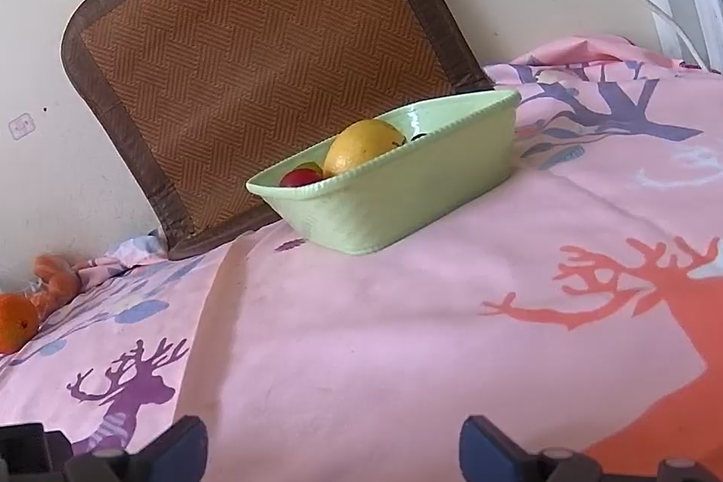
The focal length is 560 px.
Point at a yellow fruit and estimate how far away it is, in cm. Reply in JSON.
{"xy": [366, 138], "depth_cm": 36.0}
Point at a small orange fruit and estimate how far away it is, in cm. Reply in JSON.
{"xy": [6, 321], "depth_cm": 48.5}
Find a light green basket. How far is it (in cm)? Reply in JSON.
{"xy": [353, 212], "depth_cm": 31.6}
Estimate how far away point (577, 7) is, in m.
0.533
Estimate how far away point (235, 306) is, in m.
0.350
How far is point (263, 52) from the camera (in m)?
0.544
